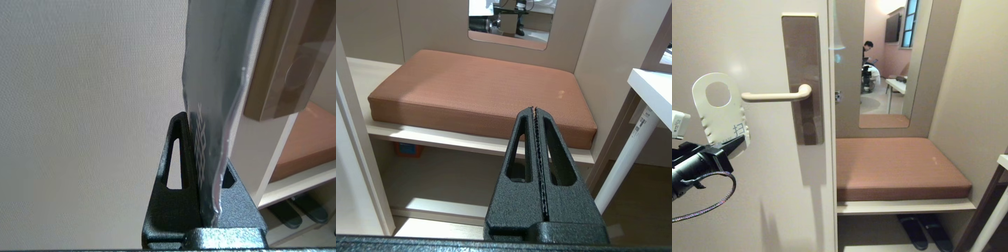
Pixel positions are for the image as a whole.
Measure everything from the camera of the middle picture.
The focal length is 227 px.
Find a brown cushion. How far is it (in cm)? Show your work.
Pixel: (482, 88)
Endpoints: (381, 82), (590, 111)
Apparent size = √((590 − 381)² + (111 − 82)²) = 211 px
Actual size ≈ 67.0 cm
Depth = focal length × actual size ÷ apparent size = 227 × 67.0 ÷ 211 = 72.1 cm
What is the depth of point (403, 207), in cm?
85.6
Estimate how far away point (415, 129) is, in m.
0.685
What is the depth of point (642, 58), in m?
0.502
